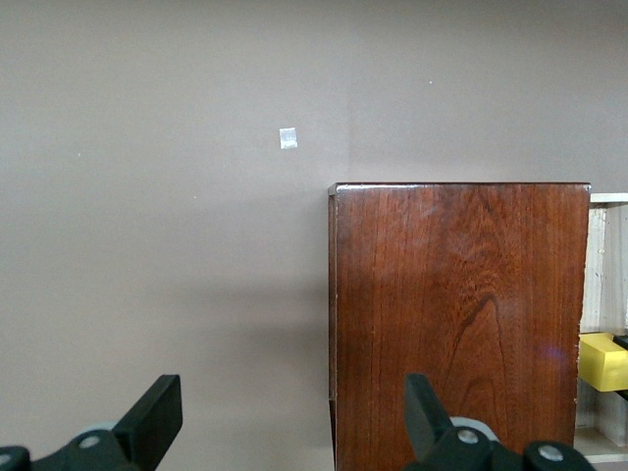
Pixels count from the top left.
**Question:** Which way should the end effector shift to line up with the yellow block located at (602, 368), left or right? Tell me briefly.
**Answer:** Looks like right.

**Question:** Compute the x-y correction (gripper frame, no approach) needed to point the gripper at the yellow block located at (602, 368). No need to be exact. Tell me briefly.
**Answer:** Move 34 centimeters to the right and 11 centimeters down.

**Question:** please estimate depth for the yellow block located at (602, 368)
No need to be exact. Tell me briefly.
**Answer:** Estimated at 43 centimeters.

